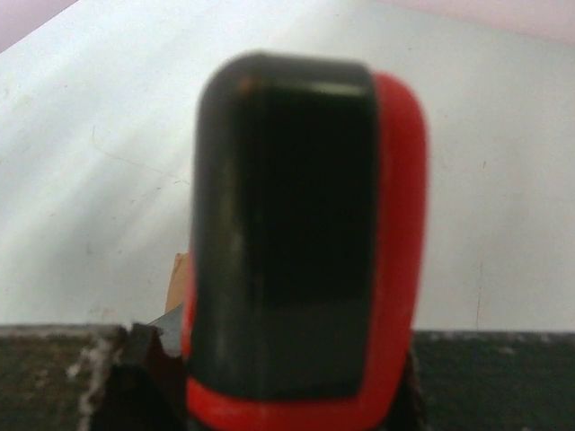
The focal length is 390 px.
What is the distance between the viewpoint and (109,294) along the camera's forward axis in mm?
321

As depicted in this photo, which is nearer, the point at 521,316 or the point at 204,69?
the point at 521,316

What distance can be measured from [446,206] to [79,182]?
0.364 meters

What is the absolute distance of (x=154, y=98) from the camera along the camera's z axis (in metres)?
0.458

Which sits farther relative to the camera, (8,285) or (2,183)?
(2,183)

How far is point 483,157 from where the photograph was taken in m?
0.393

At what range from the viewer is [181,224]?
1.176 feet

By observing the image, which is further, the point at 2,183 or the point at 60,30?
the point at 60,30

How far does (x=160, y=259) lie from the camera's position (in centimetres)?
33.8

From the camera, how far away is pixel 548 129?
0.413 metres

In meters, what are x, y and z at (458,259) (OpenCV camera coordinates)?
(0.145, 0.037, 0.332)

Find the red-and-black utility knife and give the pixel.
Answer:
(292,251)

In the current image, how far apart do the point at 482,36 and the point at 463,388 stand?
1.917ft

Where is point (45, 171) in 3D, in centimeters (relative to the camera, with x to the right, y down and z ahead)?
(-25.8, -4.7, 39.9)

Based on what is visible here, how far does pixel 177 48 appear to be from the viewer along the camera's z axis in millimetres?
513

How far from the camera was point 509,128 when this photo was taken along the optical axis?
414 millimetres

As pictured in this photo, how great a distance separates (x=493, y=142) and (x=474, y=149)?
2.3 cm

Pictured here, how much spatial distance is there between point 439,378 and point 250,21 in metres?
0.588
